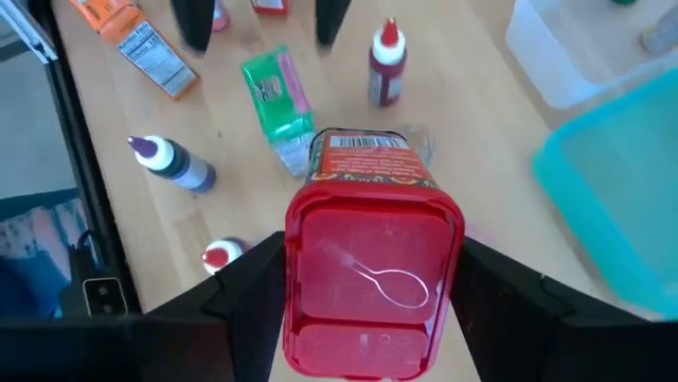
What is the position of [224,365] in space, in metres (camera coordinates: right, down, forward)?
(-0.019, 0.030, 0.058)

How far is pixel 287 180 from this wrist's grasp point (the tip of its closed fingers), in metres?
0.275

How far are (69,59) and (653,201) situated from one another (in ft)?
2.244

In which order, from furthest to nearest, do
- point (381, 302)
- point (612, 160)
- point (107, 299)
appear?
point (612, 160)
point (107, 299)
point (381, 302)

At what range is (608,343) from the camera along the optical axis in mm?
49

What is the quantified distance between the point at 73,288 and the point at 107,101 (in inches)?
8.87

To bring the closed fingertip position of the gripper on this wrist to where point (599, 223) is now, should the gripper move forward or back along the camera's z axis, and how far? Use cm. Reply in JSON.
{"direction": "forward", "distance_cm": 18.1}

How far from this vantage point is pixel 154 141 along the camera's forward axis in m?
0.288

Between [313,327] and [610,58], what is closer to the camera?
[313,327]

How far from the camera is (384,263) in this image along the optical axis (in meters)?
0.091

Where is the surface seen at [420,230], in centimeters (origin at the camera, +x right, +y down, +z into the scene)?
(2.1, 1.1, 8.8)

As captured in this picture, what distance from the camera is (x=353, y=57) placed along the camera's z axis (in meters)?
0.400

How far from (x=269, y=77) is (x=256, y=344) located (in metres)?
0.226

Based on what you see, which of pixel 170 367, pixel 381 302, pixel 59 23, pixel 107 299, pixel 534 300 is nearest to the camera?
pixel 170 367

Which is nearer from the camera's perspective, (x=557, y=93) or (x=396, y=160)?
(x=396, y=160)

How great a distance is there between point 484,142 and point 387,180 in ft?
1.024

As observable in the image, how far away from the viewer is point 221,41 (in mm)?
419

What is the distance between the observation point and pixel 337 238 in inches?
3.49

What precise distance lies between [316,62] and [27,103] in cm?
38.7

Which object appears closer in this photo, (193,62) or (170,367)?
(170,367)

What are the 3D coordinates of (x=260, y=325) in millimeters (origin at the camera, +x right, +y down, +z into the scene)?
(-17, 30, 75)

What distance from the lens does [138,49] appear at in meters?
0.321

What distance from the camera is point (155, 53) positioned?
1.110ft

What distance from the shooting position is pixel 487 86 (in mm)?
379

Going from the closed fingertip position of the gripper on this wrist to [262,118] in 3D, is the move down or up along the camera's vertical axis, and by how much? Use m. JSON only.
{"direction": "up", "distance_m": 0.072}

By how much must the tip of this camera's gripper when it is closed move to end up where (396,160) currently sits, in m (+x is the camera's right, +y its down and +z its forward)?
(0.008, -0.027, 0.002)
